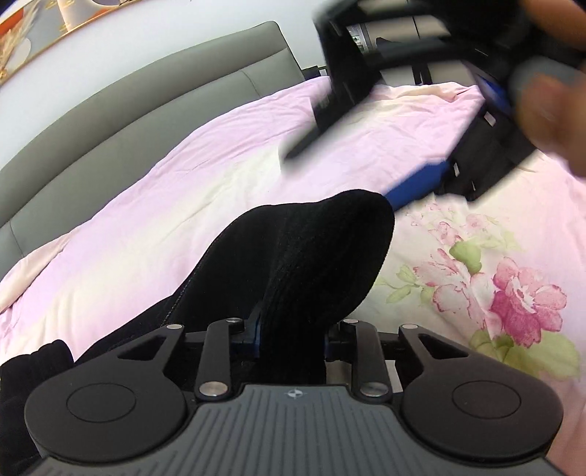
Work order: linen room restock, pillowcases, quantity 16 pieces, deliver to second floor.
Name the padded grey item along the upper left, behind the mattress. a headboard
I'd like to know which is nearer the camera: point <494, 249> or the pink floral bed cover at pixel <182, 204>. point <494, 249>
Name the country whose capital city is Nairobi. Kenya
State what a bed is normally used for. sleeping and resting
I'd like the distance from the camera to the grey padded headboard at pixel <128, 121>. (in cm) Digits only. 92.1
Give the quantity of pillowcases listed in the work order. 16 pieces
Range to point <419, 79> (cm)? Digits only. 136.7
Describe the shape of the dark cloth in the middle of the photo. It is bunched up into a rounded peak that slopes down to the left.
